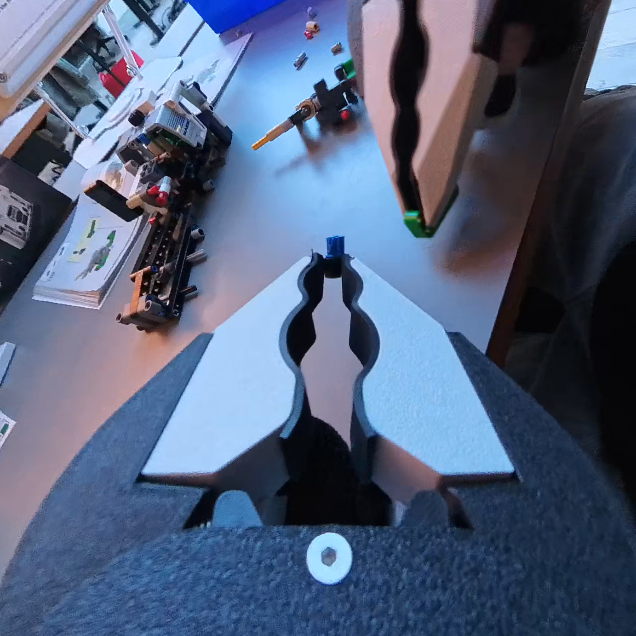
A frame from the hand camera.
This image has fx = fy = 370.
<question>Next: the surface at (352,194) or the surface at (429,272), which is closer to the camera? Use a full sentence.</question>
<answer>Of the two, the surface at (352,194) and the surface at (429,272), the one nearest the camera is the surface at (429,272).</answer>
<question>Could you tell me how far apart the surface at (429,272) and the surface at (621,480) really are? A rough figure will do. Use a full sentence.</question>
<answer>The straight-line distance between the surface at (429,272) and the surface at (621,480) is 6 in.</answer>
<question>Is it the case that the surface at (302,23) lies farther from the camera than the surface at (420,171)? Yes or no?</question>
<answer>yes</answer>
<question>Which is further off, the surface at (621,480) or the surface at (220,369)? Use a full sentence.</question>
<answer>Between the surface at (621,480) and the surface at (220,369), the greater distance from the camera belongs to the surface at (621,480).</answer>
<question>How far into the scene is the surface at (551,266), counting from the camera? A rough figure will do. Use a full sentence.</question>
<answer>The distance between the lens and the surface at (551,266) is 12 in.</answer>
